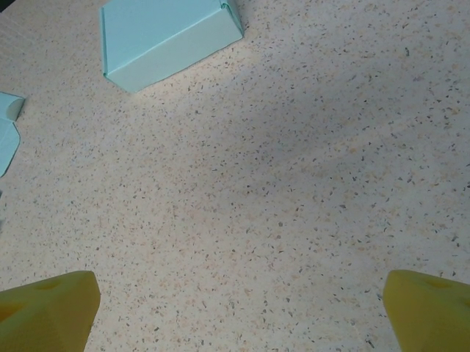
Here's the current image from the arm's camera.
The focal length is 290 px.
Where do I need to move, side to side and up and down, to be pointing at the paper box @ (x=152, y=38)? No need to be exact. Tell me briefly.
Approximately 0.09 meters left and 0.07 meters up.
How far is it, along the gripper's heading, from the fingertips to the paper box @ (x=152, y=38)? No need to be exact. Tell me briefly.
About 0.25 meters, forward only.
